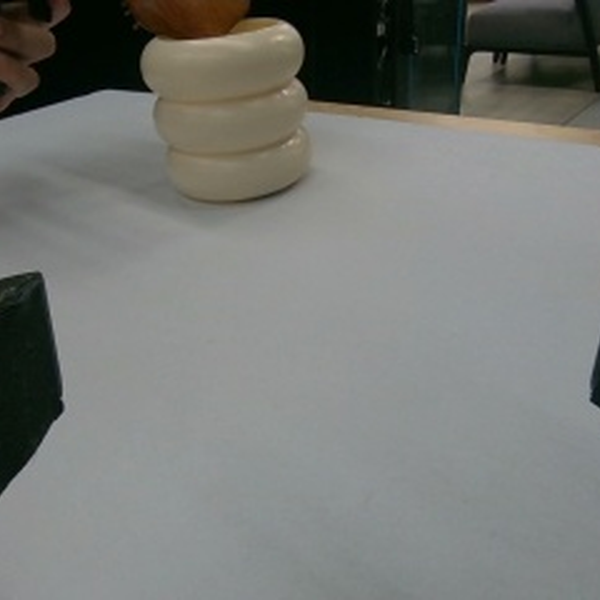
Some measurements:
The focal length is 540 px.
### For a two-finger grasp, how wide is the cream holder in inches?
Around 3.8 inches across.

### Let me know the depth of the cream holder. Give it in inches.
Depth: 12.8 inches.

